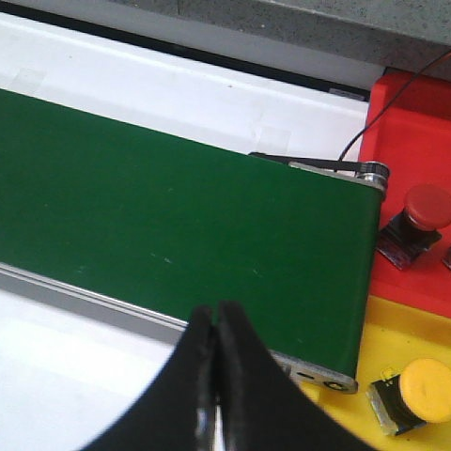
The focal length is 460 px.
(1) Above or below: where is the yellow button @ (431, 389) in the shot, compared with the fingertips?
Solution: Below
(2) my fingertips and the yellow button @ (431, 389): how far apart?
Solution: Roughly 0.221 meters
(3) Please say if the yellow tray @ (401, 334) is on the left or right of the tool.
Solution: Right
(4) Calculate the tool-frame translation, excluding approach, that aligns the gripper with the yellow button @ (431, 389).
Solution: 0.128 meters right, 0.126 meters down
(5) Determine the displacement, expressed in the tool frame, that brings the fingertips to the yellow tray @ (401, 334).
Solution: 0.147 meters right, 0.149 meters down, 0.218 meters forward
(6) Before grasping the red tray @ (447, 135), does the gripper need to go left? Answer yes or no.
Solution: No
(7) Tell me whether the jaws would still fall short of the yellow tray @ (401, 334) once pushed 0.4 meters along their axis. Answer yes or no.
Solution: No
